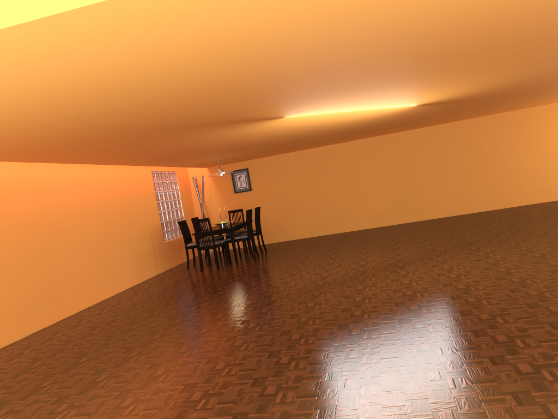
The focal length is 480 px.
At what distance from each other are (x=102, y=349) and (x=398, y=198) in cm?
656

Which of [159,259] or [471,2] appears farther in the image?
[159,259]

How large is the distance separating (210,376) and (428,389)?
130cm

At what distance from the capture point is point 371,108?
514 cm

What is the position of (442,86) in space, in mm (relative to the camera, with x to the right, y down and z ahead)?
(1506, -1130, 4446)

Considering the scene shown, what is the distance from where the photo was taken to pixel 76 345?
4221 mm

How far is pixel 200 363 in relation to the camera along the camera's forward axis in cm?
317

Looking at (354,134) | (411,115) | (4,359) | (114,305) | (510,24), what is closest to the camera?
(510,24)

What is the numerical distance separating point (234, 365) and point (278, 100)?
6.46 ft

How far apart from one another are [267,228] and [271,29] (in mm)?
7723

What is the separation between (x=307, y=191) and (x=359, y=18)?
291 inches

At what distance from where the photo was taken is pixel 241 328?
12.6 feet

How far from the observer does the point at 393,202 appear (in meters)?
9.19

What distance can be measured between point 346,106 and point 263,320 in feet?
7.08

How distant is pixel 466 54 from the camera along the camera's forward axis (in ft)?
10.6

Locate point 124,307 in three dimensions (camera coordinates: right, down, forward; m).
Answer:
(-1.78, 1.13, 5.58)

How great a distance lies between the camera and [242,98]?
3416 millimetres

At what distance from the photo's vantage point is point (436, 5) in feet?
6.94

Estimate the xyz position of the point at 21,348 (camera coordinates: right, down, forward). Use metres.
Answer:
(-2.36, 1.28, 4.43)

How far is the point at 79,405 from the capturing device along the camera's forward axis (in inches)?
110

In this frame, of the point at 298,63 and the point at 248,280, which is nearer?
the point at 298,63

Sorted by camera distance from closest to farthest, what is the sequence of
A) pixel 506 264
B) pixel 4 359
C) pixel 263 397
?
pixel 263 397 → pixel 4 359 → pixel 506 264

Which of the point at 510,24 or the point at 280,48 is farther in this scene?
the point at 510,24
